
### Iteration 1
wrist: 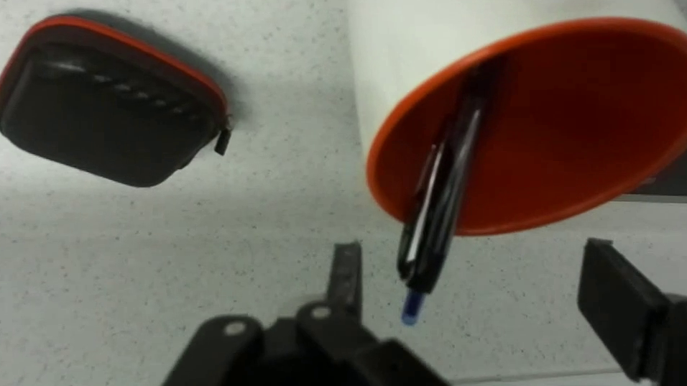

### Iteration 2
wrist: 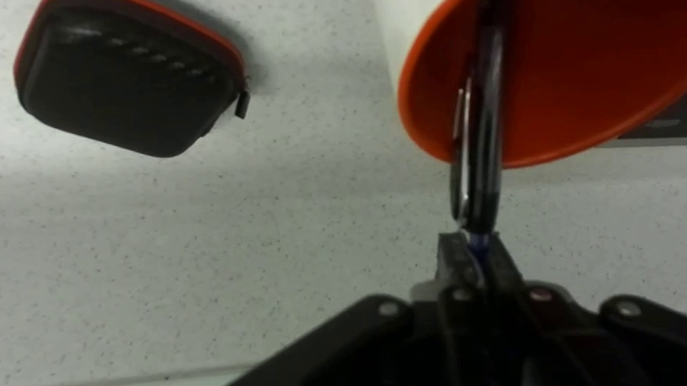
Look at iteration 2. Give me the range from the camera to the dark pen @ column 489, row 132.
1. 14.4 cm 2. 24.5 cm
1
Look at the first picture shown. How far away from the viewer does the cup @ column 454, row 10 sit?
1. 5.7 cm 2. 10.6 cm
2
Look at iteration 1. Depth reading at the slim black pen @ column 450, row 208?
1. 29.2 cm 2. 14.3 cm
2
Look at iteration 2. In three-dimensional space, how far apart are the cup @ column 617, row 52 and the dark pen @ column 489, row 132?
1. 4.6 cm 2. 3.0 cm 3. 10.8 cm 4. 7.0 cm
1
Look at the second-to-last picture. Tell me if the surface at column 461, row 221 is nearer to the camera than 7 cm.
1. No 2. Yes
1
